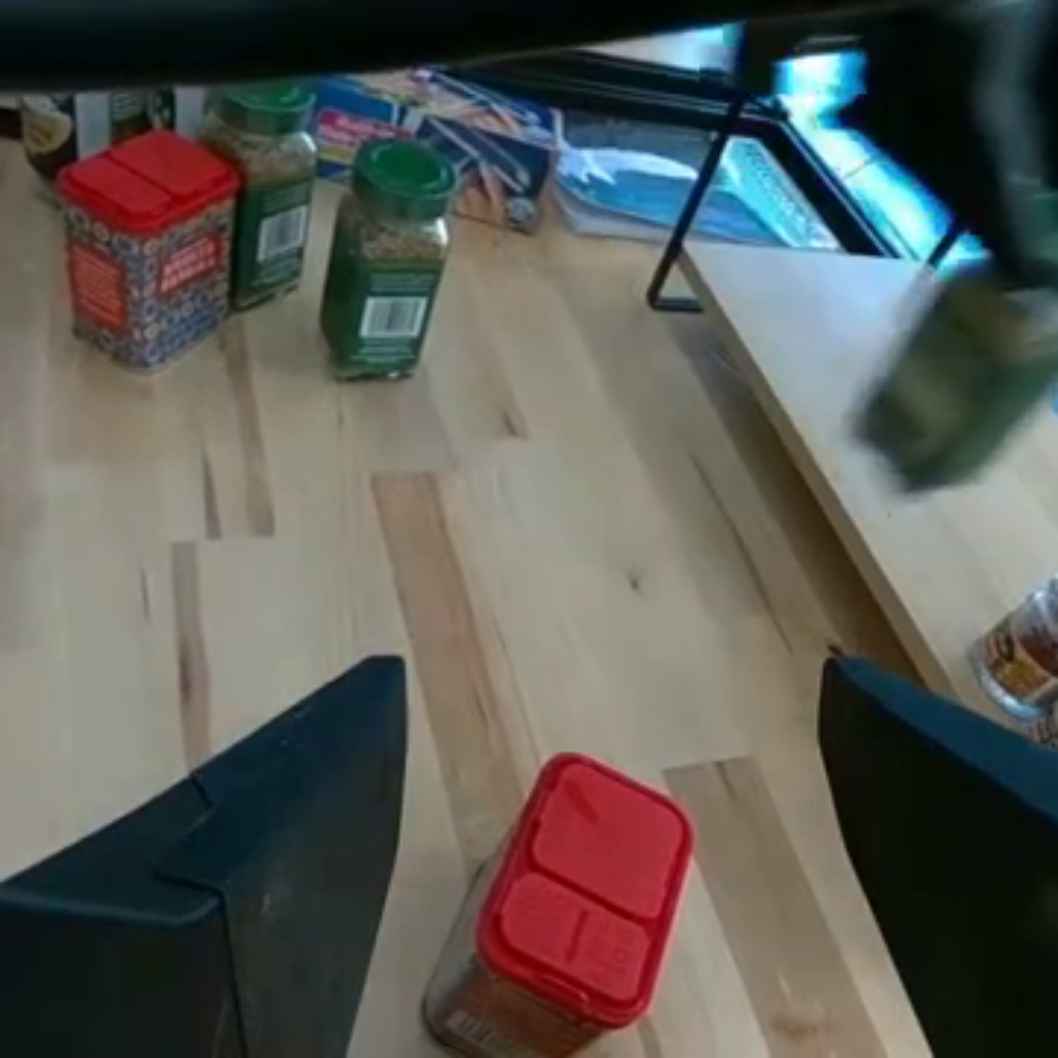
Query: How broad is the green-lidded spice jar at <389, 218>? Roughly is fine.
Result: The green-lidded spice jar at <389, 218> is approximately 0.05 m in width.
Query: How long would the green-lidded spice jar at <389, 218> be if I held it up to a ruler? Roughly is fine.
Result: The maximum extent of the green-lidded spice jar at <389, 218> is roughly 0.11 m.
Query: How far off is the green-lidded spice jar at <389, 218> from whoever took this picture? Roughly is fine.
Result: The camera sees the green-lidded spice jar at <389, 218> at a depth of 0.40 m.
